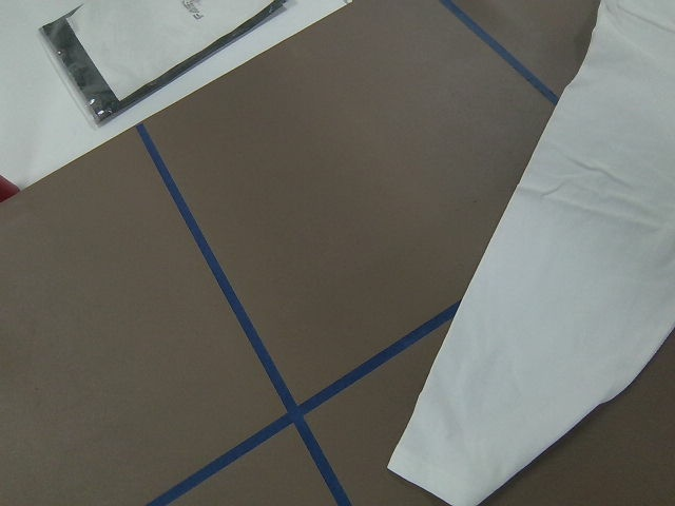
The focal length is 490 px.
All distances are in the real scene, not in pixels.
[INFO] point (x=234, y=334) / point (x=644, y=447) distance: 37 centimetres
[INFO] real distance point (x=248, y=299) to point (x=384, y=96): 28 centimetres
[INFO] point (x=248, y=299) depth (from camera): 49 centimetres
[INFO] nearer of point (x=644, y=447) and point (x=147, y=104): point (x=644, y=447)
